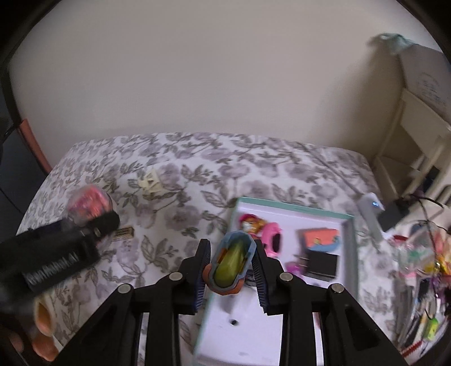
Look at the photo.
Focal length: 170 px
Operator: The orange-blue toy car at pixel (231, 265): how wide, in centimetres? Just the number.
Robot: 2.2
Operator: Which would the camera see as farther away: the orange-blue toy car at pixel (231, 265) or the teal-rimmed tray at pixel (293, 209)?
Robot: teal-rimmed tray
